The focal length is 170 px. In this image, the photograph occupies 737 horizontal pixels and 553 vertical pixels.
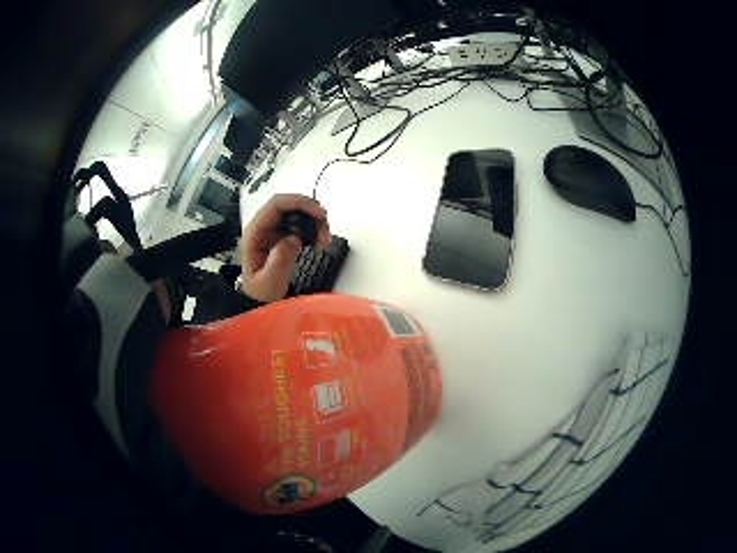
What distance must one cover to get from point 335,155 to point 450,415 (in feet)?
1.531

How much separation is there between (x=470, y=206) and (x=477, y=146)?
9.8 centimetres

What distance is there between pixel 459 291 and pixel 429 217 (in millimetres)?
86

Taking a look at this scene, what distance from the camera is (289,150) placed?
55.1 centimetres

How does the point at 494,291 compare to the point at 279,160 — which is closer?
the point at 494,291

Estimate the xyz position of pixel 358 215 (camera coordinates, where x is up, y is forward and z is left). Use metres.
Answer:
(0.075, 0.248, 0.023)

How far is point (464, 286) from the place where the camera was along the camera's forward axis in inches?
5.58

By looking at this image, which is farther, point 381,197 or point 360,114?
point 360,114

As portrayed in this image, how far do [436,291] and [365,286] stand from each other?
8.4 cm

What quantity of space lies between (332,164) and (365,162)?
0.110 m

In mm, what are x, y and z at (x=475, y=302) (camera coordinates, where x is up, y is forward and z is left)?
(-31, 133, -86)

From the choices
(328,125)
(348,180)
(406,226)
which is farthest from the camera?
(328,125)

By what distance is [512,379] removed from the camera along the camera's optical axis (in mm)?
94

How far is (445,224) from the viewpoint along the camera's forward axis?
0.158 metres

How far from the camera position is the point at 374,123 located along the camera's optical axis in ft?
0.997

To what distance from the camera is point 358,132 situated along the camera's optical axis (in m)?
0.326

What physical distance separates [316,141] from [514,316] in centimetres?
60.9

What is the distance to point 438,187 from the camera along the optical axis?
0.185 m

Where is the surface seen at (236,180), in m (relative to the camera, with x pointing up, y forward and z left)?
(0.559, 0.861, 0.900)

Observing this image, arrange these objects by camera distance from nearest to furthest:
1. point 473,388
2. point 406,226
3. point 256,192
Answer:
point 473,388
point 406,226
point 256,192

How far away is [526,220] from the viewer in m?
0.124

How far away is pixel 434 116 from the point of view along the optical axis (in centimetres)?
22.2

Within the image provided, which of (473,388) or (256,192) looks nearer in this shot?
(473,388)
